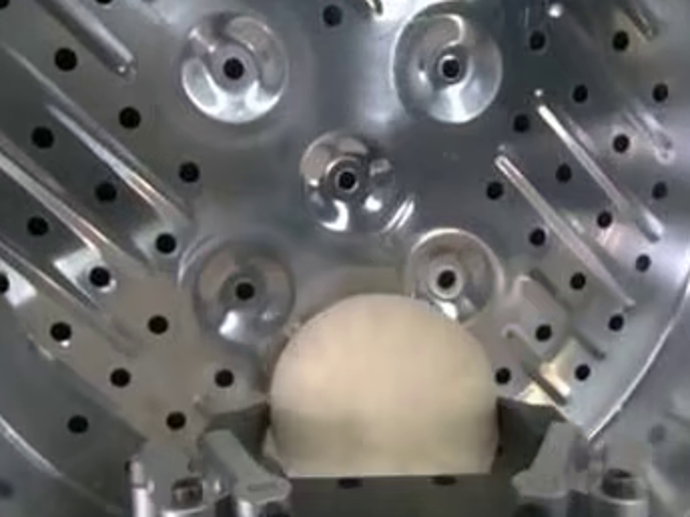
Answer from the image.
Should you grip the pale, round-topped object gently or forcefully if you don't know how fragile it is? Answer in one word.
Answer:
Gently
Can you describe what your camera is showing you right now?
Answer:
I'm looking at a shiny metal surface dotted with many small dark holes, with raised ridges and several round dimples. In front of it, near the bottom of the view, is a smooth cream-coloured object with a rounded top and a flat lower edge. Grey parts of a gripper are visible along the bottom on both sides.
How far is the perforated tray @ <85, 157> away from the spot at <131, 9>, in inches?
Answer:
1.9 inches
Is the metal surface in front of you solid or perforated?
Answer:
Perforated with small holes
